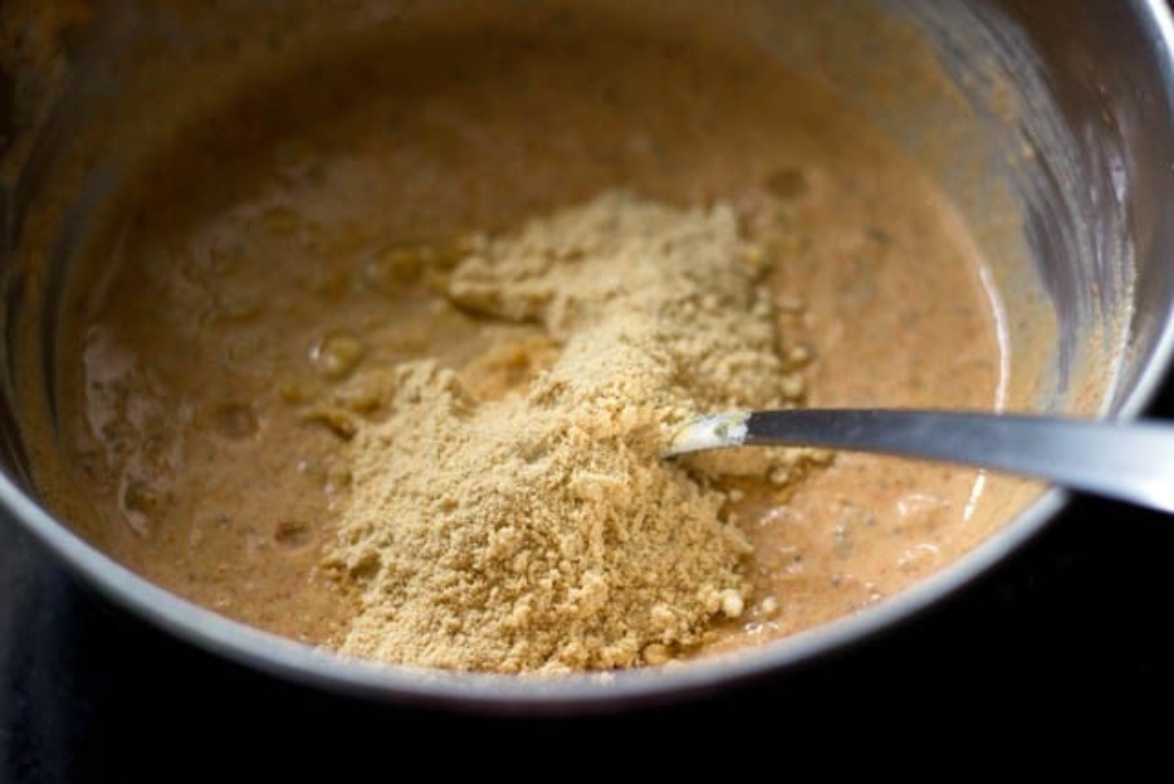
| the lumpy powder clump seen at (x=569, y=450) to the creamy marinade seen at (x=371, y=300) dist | 0.062 metres |
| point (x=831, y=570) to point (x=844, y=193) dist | 0.083 metres |
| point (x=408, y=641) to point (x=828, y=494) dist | 0.074 metres |
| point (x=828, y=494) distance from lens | 0.331 metres |
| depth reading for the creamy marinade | 0.356 metres |
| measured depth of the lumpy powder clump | 0.311 metres |
